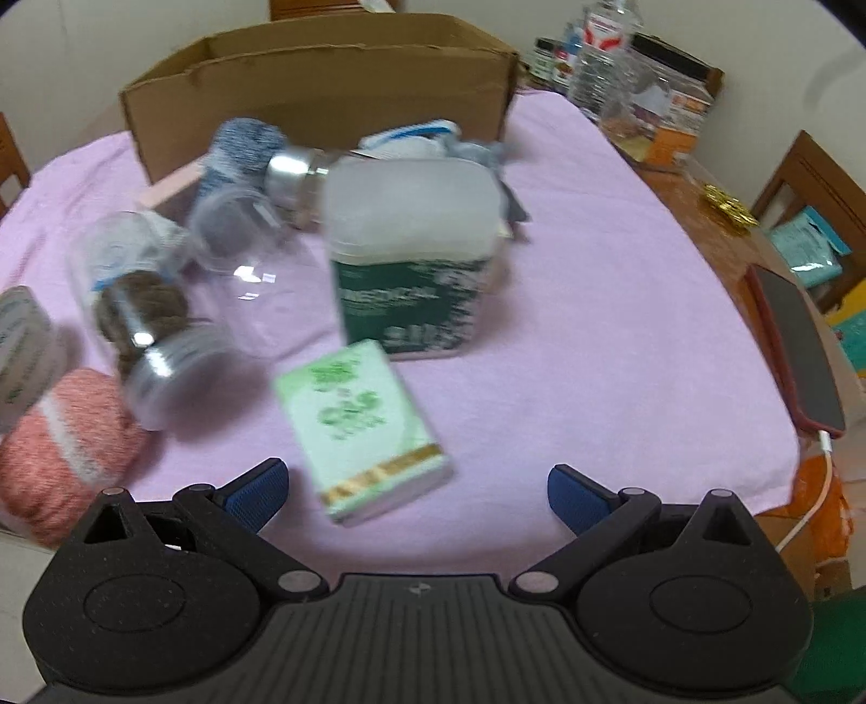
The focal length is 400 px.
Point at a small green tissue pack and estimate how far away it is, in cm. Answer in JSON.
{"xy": [371, 450], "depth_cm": 14.0}
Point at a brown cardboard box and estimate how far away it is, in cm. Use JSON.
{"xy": [335, 79], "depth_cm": 21.4}
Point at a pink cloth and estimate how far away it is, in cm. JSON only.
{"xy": [615, 360], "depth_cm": 19.7}
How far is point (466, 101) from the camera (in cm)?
24.4
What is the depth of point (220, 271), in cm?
18.2
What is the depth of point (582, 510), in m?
0.108
